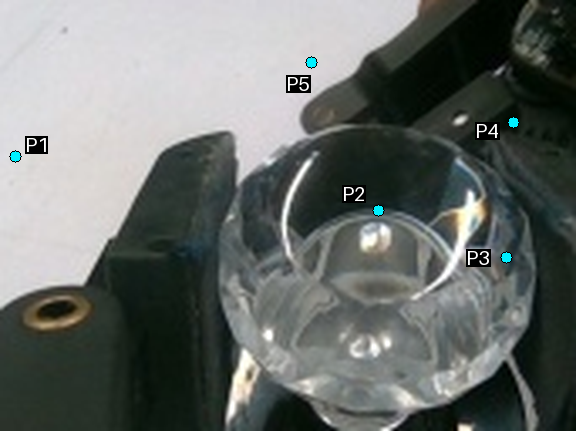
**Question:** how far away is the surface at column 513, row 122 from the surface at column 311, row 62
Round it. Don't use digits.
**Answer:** Twenty-six centimetres.

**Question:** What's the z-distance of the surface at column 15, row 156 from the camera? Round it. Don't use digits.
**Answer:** Thirty-five centimetres.

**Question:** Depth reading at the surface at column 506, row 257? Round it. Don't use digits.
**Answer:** Nine centimetres.

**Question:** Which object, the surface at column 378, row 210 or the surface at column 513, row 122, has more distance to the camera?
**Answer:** The surface at column 513, row 122.

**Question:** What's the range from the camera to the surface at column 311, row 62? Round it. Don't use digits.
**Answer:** Forty centimetres.

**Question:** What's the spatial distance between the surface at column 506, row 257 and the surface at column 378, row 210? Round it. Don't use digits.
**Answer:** Two centimetres.

